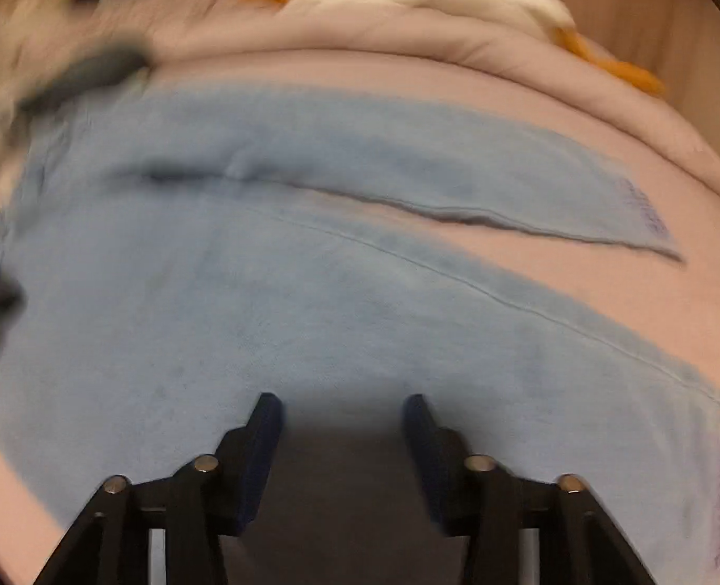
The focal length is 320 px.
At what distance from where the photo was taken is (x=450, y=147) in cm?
20.2

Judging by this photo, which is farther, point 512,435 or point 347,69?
point 347,69

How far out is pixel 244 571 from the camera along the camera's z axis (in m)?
0.079

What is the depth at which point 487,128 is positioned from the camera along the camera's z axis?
228 millimetres

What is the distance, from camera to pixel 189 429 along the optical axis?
104 mm

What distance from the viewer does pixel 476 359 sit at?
0.121 m

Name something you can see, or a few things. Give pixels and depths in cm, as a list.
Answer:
- pants (293, 287): 13.4 cm

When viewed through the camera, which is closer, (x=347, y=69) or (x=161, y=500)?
(x=161, y=500)

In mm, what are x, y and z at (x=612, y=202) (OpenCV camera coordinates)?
(190, -72, 183)

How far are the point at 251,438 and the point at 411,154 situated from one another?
0.592 ft

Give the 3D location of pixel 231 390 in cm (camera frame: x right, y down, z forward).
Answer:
(-5.0, 3.7, 11.4)

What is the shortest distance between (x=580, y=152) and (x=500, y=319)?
0.224m

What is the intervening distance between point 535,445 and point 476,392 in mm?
34

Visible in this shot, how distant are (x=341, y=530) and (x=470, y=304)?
10.2cm

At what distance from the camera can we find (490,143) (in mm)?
212

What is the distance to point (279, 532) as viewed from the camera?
89 millimetres

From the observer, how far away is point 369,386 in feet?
0.386

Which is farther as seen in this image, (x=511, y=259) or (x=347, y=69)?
(x=347, y=69)
